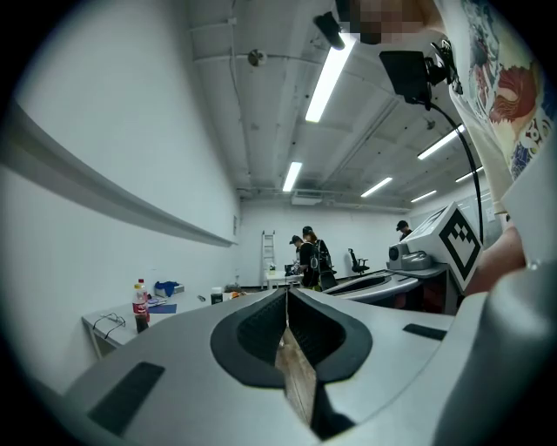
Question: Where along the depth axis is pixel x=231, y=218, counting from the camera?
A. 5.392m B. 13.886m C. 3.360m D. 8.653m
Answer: C

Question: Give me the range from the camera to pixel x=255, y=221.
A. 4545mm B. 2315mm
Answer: A

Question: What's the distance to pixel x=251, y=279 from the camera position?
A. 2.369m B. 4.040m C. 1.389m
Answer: B

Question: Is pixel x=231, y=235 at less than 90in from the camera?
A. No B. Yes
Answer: A

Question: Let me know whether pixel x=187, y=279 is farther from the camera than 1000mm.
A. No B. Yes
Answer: B

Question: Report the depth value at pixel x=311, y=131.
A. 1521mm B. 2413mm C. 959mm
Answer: B

